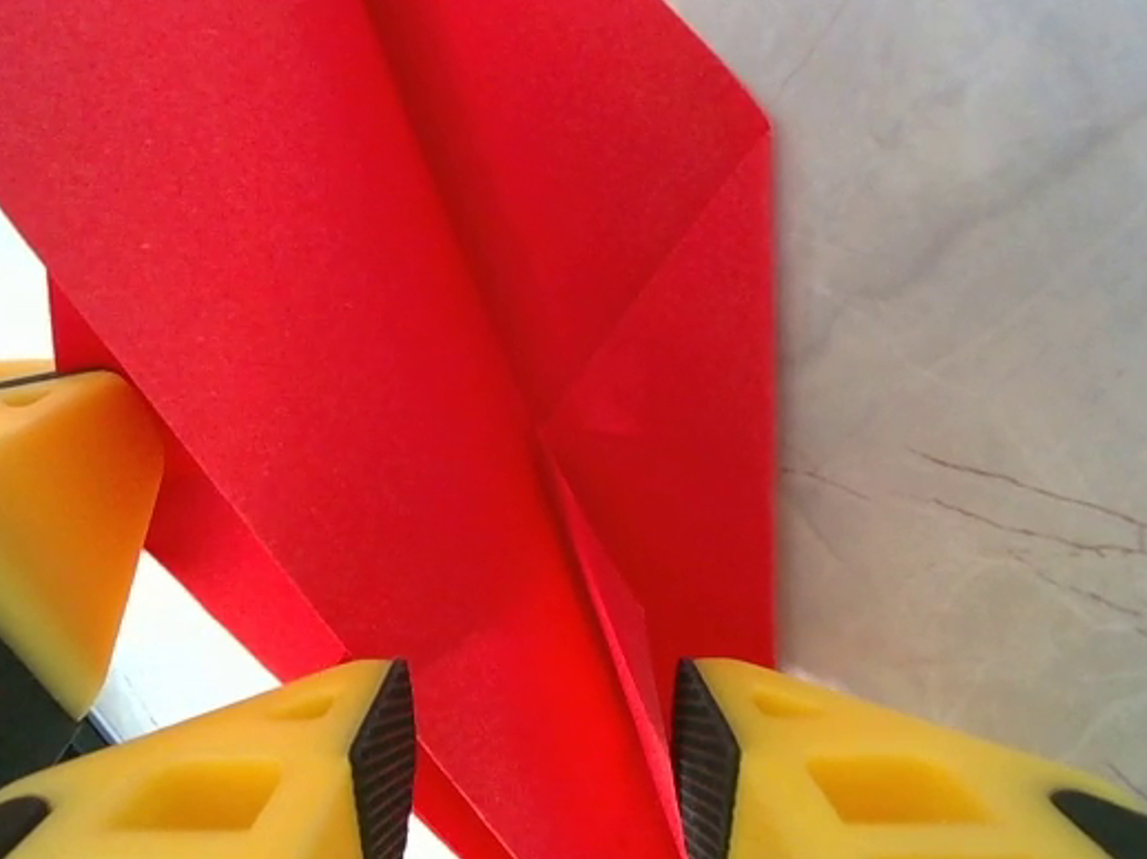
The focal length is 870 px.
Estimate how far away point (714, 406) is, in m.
0.094
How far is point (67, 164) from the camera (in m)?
0.085
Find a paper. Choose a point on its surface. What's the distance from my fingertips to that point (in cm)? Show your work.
Where the fingertips would meet: pixel (541, 703), depth ≈ 9.3 cm
Paper: pixel (364, 162), depth ≈ 10.1 cm
Forward = object depth − fingertip depth = 10.1 − 9.3 = 0.8 cm
Right of the fingertips ≈ -2.0 cm
Down from the fingertips ≈ -6.0 cm
Distance = √(forward² + right² + down²) = √(0.8² + (-2.0)² + (-6.0)²) = 6.4 cm
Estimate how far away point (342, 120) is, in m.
0.100
